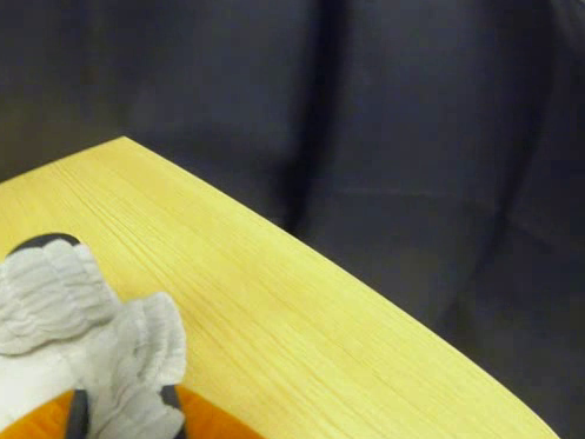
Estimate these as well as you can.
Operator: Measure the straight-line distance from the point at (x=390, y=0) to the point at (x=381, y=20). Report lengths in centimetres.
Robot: The distance is about 4 cm.
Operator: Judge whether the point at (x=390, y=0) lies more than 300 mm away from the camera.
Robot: yes
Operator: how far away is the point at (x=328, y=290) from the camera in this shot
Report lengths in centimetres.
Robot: Roughly 25 cm.
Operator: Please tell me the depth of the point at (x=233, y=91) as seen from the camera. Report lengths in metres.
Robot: Looks like 0.39 m.
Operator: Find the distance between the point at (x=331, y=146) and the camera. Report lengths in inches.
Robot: It's about 20 in away.
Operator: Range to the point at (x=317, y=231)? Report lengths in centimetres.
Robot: Maybe 54 cm.
